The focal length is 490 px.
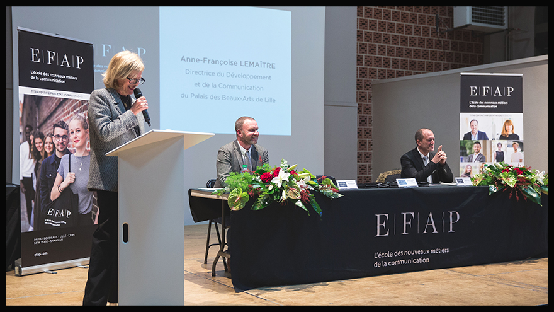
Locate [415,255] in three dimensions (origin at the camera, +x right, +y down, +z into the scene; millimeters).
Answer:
(1037, 746, 3668)

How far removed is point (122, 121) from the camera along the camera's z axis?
7.38 feet

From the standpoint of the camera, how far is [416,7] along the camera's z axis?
946cm

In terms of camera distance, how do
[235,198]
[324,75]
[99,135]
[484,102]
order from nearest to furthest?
[99,135] → [235,198] → [484,102] → [324,75]

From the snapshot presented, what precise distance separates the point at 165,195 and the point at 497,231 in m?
2.95

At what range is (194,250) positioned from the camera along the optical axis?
4.73m

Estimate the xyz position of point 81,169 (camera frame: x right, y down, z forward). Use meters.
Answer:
(-1.58, 0.11, 3.96)

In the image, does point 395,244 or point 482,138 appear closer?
point 395,244

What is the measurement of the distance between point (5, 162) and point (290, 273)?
364 centimetres

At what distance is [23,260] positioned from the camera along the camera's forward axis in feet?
12.1

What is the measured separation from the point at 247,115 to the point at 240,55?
0.79 meters

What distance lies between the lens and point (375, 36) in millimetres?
9180

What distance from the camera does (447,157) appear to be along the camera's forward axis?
8.09 m

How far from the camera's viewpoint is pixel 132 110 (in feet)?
7.48

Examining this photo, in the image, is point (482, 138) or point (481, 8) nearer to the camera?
point (482, 138)

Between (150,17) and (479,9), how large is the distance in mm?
6350

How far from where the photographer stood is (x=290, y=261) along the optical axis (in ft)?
10.6

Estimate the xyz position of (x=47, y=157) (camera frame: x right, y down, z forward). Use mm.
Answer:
(-1810, 10, 3857)

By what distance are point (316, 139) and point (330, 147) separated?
577mm

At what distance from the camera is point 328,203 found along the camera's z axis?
11.0 feet

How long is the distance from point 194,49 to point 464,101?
324cm

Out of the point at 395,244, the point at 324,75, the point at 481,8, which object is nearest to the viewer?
the point at 395,244

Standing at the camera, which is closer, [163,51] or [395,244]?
[395,244]
